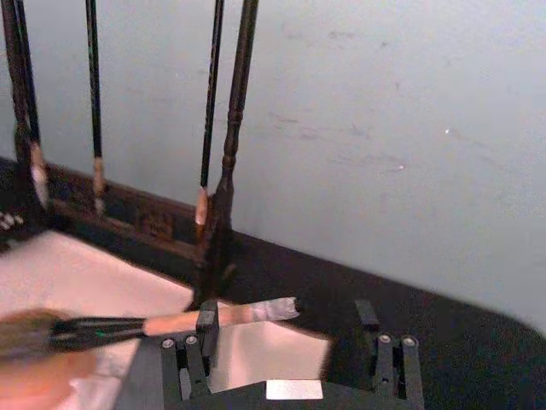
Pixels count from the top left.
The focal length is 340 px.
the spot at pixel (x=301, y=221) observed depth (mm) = 484
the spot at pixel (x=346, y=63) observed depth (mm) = 390
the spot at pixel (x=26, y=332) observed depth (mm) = 280
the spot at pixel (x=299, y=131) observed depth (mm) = 438
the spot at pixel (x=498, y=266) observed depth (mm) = 415
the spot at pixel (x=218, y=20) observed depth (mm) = 254
